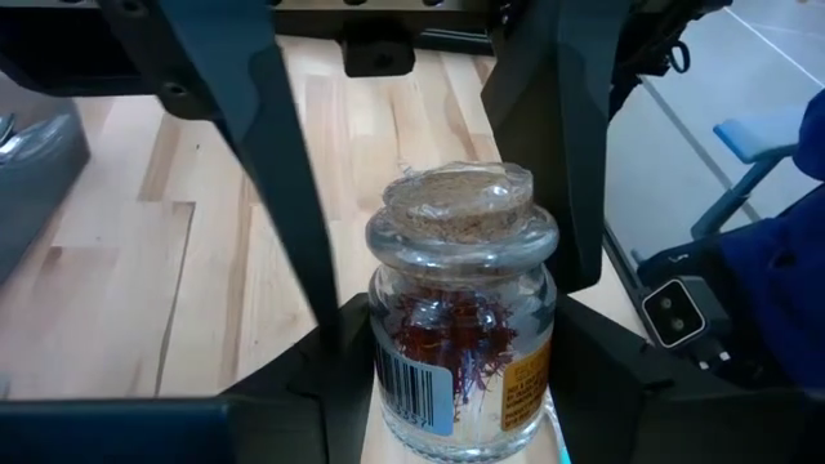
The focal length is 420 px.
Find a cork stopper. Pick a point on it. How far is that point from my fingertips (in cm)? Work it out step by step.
Where the fingertips would meet: at (454, 308), depth ≈ 11.0 cm
Cork stopper: at (462, 204), depth ≈ 7.5 cm
Forward = object depth - fingertip depth = 7.5 - 11.0 = -3.5 cm
Right of the fingertips ≈ -0.2 cm
Down from the fingertips ≈ -2.5 cm
Total distance = sqrt(forward^2 + right^2 + down^2) = sqrt((-3.5)^2 + (-0.2)^2 + (-2.5)^2) = 4.3 cm
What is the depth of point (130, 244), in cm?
30.4
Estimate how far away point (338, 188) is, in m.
0.38
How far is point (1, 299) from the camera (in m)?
0.26
